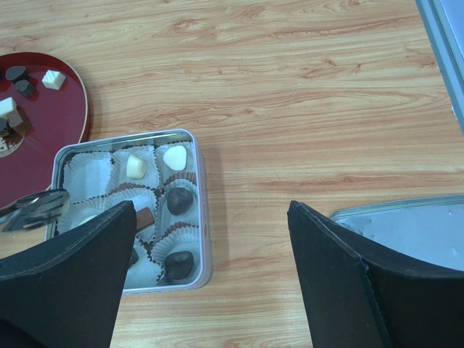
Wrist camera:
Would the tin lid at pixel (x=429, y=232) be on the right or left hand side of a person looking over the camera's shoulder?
Right

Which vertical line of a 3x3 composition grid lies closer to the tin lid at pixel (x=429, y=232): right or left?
Right

